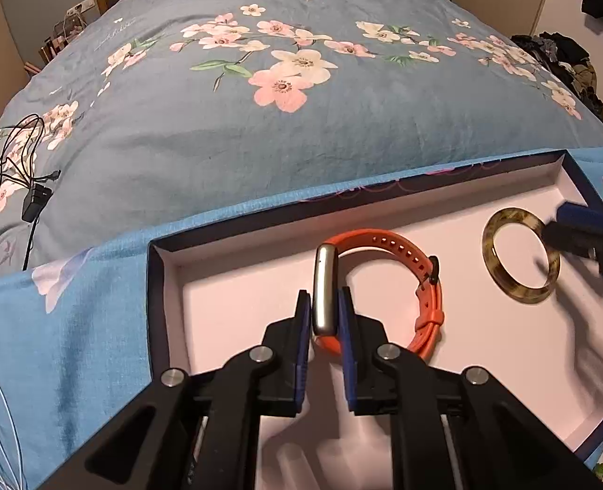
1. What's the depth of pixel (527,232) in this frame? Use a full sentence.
The range from the camera to pixel (527,232) is 152 mm.
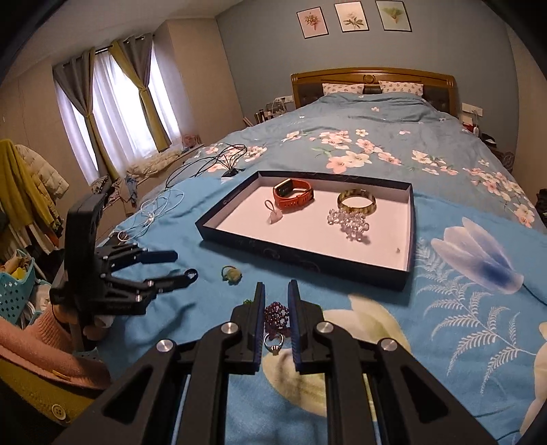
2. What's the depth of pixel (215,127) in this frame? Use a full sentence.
The range from the camera to pixel (215,127) is 2460 mm.
